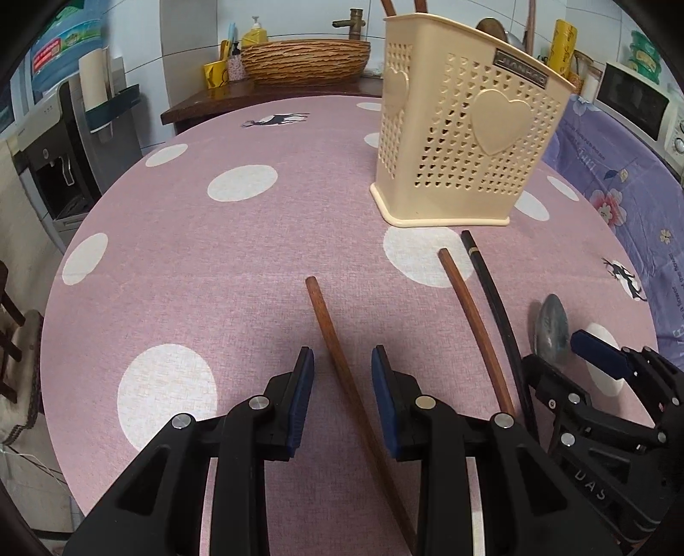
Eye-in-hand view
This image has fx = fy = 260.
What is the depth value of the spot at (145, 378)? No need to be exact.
Its depth is about 112 mm.
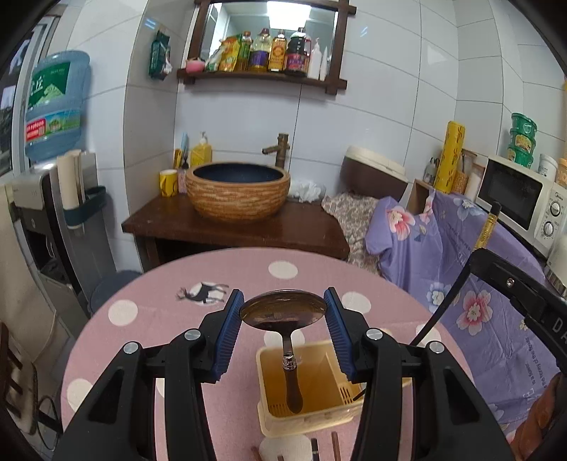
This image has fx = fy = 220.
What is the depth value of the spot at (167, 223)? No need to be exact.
Its depth is about 655 mm.
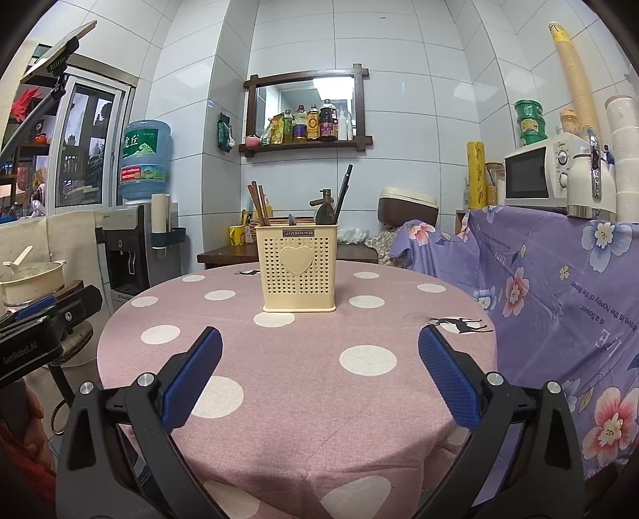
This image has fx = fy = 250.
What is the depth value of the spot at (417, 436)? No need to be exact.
Its depth is about 156 mm.
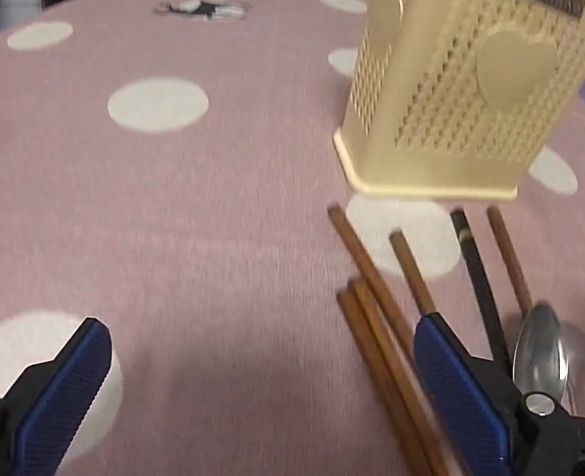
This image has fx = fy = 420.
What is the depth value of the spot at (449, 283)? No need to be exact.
Its depth is about 212 mm.
